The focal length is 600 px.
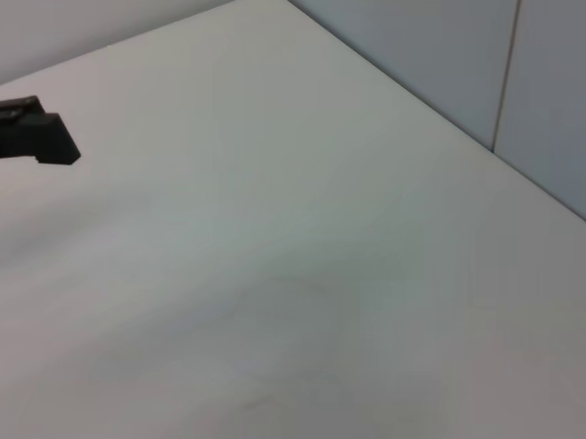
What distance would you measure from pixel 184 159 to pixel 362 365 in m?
0.26

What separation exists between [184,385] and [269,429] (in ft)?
0.21

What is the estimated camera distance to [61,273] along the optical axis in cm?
46.3

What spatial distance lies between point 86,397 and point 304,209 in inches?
8.23

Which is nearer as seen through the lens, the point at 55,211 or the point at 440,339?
the point at 440,339

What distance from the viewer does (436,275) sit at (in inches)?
16.72

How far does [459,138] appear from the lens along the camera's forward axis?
0.52 m

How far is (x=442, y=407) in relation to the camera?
1.177 ft

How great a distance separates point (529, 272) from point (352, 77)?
278mm

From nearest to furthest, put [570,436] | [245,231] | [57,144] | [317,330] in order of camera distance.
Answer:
[57,144]
[570,436]
[317,330]
[245,231]

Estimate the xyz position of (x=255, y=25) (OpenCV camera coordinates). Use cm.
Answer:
(-4.4, -22.4, 69.1)

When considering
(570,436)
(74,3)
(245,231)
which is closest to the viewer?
(570,436)

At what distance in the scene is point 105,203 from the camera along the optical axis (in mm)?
512

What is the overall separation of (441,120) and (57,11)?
425 millimetres

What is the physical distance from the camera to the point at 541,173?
469 millimetres

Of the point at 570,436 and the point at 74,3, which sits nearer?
the point at 570,436

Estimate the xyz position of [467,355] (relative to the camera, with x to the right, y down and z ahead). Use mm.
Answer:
(111, 87, 380)

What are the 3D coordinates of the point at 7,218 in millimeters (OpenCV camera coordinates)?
(-240, -1, 511)

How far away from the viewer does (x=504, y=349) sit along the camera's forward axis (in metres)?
0.38

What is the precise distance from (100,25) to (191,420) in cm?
49.0

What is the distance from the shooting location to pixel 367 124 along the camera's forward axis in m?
0.55

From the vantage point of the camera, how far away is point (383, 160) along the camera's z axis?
1.683ft

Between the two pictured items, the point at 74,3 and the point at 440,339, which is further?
the point at 74,3
